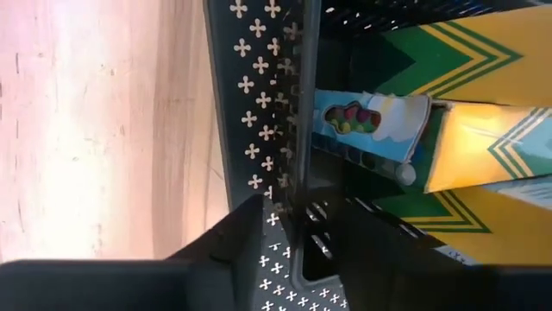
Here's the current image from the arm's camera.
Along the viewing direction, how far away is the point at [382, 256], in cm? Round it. 6 cm
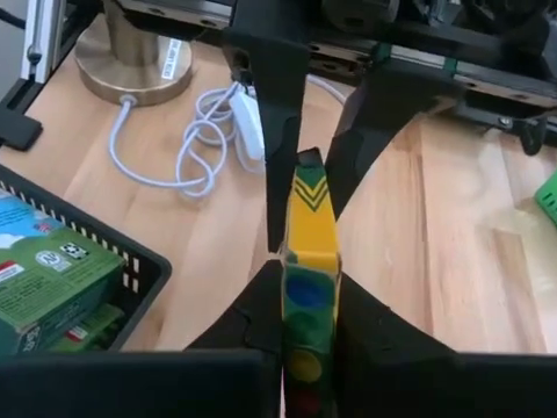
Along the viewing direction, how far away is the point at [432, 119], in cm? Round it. 39 cm
